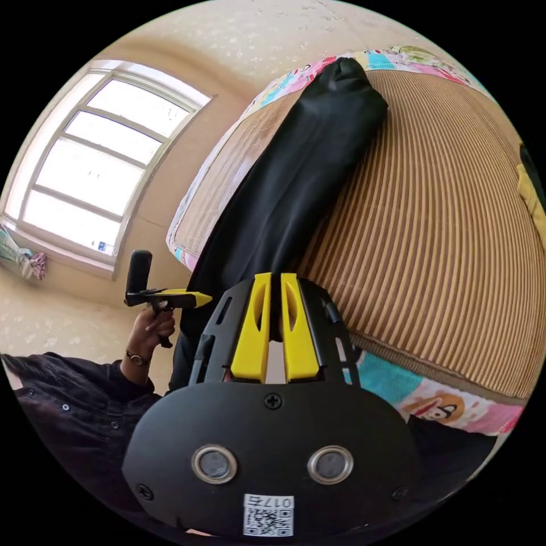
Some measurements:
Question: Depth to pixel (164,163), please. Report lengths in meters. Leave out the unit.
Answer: 0.839

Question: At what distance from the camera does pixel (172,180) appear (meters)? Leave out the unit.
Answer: 0.923

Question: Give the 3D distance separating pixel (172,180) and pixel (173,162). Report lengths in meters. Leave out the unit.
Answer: 0.147

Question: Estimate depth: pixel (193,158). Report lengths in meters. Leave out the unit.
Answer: 0.951

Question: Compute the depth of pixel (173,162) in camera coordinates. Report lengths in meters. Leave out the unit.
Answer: 0.876

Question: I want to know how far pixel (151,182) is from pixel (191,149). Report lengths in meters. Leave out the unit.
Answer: 0.409

